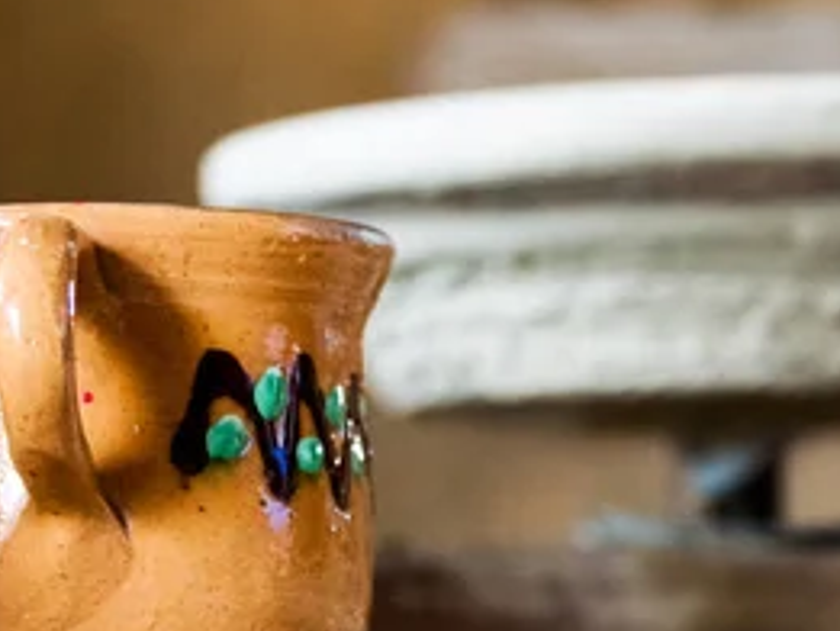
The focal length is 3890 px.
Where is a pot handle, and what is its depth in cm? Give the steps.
Position in the image: (43, 362)
Edge pixels: (30, 217), (59, 510)
Size in pixels = sqrt((59 - 30)^2 + (510 - 217)^2) = 294 px
Physical size ≈ 4.8 cm
Depth = focal length * physical size / size in pixels = 3890 * 4.8 / 294 = 63.5 cm
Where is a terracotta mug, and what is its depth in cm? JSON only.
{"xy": [101, 474], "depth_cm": 65.7}
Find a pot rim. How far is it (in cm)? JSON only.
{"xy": [91, 214], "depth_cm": 65.5}
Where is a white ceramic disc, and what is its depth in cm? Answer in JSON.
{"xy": [764, 239], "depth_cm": 96.0}
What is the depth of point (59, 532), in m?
0.656
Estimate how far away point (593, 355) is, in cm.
99.2
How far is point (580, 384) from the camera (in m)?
0.999
